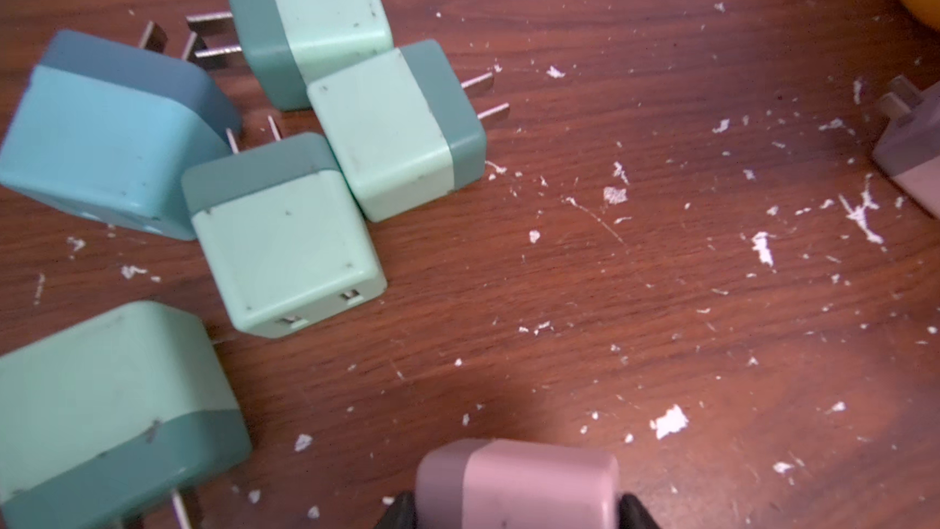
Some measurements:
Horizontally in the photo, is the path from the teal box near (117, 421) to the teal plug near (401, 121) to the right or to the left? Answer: right
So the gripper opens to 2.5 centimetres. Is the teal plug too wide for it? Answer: yes
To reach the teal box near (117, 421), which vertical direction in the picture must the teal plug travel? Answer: down
